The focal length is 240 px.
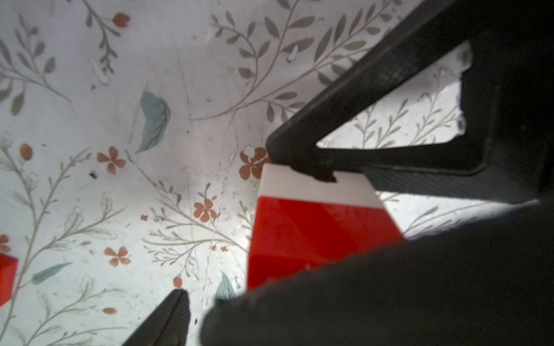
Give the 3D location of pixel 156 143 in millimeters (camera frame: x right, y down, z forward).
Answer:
(-52, -12, 102)

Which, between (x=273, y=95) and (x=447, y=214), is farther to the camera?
(x=447, y=214)

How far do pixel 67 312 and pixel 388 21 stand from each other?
0.703 ft

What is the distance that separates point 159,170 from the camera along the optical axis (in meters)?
0.11

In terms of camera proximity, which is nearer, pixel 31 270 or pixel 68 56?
pixel 68 56

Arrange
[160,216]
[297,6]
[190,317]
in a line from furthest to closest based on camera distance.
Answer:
[190,317] > [160,216] > [297,6]

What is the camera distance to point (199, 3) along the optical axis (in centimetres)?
8.3

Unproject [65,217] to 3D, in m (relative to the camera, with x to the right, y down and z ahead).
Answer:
(-0.103, 0.020, 0.116)

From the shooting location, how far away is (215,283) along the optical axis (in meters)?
0.13

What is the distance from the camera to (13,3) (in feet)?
0.27

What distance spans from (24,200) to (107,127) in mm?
58

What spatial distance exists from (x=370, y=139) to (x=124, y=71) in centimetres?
10.2

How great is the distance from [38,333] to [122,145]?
13.9cm

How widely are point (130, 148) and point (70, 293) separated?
0.318 feet

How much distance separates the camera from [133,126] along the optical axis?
0.326 feet

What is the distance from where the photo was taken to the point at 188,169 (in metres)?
0.11

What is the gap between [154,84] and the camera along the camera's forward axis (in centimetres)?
9.3

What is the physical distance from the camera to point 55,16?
0.274 ft

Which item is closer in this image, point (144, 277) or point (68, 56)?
point (68, 56)

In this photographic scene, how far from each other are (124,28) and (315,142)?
79 millimetres

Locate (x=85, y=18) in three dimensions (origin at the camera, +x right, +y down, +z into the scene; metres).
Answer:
(-0.069, -0.052, 0.084)

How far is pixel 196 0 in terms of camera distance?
0.08 m

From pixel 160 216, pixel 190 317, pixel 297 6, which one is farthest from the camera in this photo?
pixel 190 317
